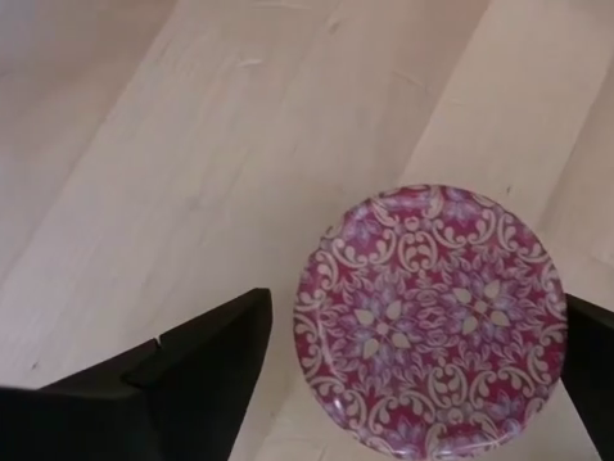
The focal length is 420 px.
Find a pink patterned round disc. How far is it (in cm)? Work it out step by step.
Location: (430, 306)
Endpoints: (294, 322), (565, 322)
Apparent span = 565 - 294 = 271 px
Actual span: about 5.6 cm
Depth = focal length * actual span / apparent span = 420 * 5.6 / 271 = 8.7 cm
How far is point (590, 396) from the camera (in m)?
0.087
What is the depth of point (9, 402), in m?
0.038
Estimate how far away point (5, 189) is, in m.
0.130
